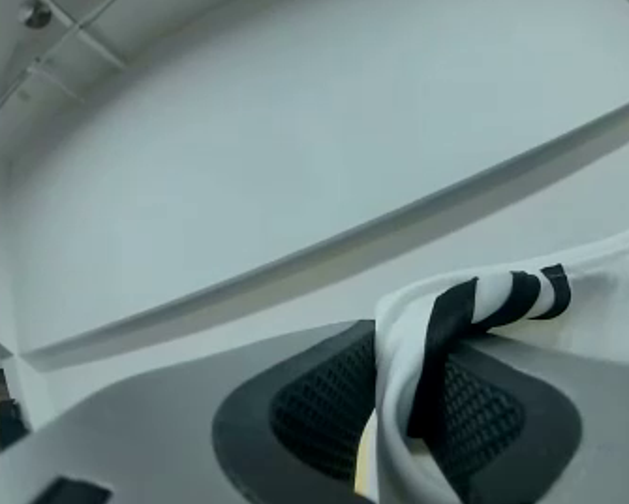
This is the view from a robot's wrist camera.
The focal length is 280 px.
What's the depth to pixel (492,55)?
about 876 millimeters
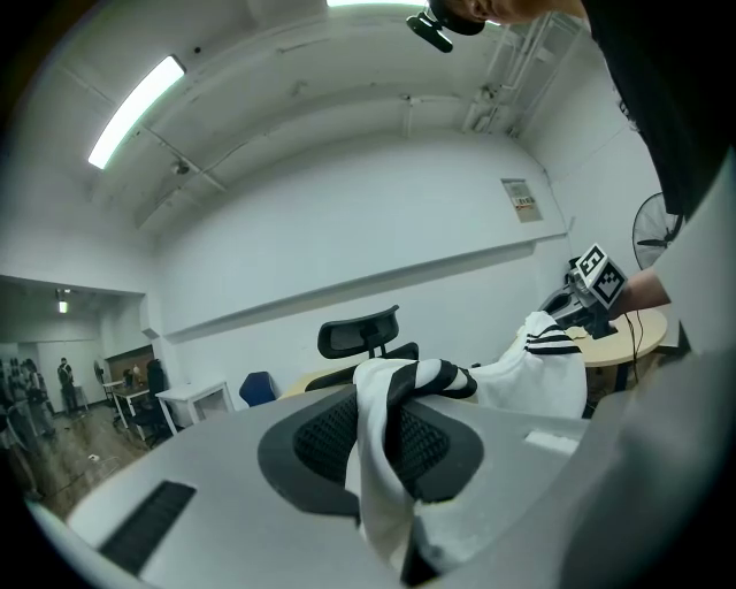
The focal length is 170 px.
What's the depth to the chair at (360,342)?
about 610 millimeters
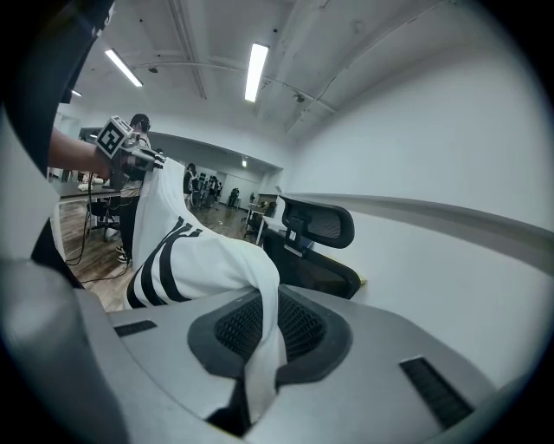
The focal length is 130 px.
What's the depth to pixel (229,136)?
about 3091 millimeters
